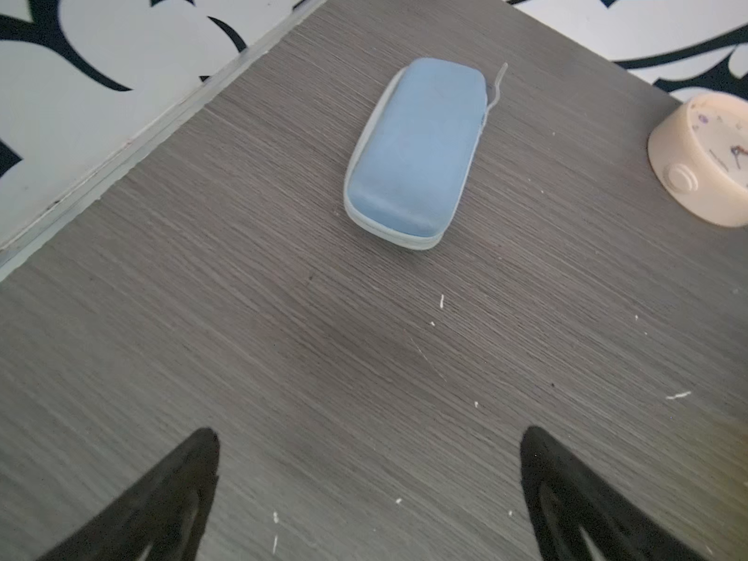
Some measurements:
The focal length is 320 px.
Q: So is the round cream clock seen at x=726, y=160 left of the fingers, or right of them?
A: The round cream clock seen at x=726, y=160? right.
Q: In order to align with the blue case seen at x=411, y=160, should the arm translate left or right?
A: Right, no doubt.
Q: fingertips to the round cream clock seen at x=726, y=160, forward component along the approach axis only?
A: 22.9 centimeters from the fingertips.
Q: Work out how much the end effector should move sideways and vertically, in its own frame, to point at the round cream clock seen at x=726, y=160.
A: It's 33.5 centimeters to the right and 4.6 centimeters up in the gripper's frame.
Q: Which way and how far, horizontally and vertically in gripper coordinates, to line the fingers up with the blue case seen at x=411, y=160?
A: The in-plane displacement from the gripper axis to the blue case seen at x=411, y=160 amounts to 4.0 centimeters to the right and 5.5 centimeters up.
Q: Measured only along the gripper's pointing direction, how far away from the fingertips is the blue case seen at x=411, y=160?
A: Close to 16.6 centimeters.
